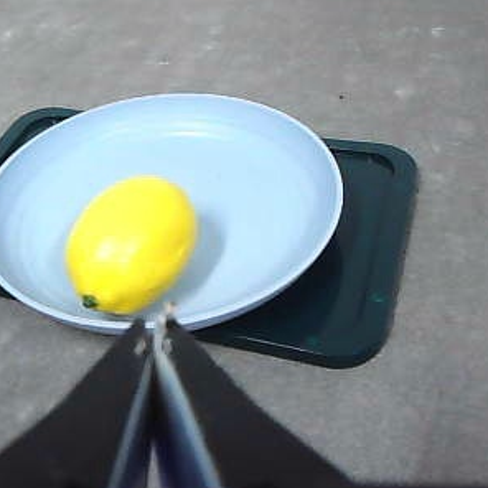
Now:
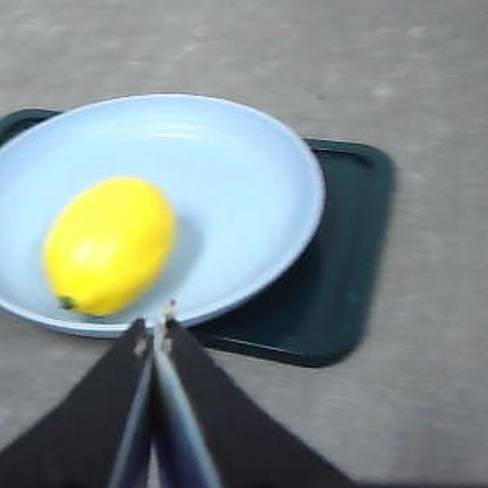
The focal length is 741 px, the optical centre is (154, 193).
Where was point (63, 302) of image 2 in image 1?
[86, 300]
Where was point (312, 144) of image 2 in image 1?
[333, 144]
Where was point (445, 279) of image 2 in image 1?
[469, 280]
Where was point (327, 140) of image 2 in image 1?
[348, 140]
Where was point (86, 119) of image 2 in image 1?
[107, 118]
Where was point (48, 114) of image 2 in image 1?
[69, 113]
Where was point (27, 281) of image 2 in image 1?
[49, 278]
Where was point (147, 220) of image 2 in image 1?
[171, 218]
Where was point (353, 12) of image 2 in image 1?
[374, 12]
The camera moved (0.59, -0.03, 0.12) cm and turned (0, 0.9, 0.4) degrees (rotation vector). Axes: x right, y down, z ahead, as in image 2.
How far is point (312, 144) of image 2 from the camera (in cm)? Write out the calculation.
Match in image 1: (333, 144)
Lens distortion: small
Without the rotation = (333, 144) rotated by (0, -0.9, -0.4) degrees = (320, 143)
Parallax in x = 320 - 312 = 8 px, too small to triangulate
Depth ≈ 45.6 cm
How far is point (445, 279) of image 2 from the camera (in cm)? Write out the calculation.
Match in image 1: (469, 280)
Lens distortion: small
Without the rotation = (469, 280) rotated by (0, -0.9, -0.4) degrees = (456, 277)
Parallax in x = 456 - 445 = 11 px
Pixels from centre = 456 - 154 = 302 px
Depth = (focal length * move right - pixels from centre * move ahead) / parallax = (741 * 0.59 - 302 * 0.12) / 11 = (437.19 - 36.24) / 11 = 400.95 / 11 = 36.4 cm
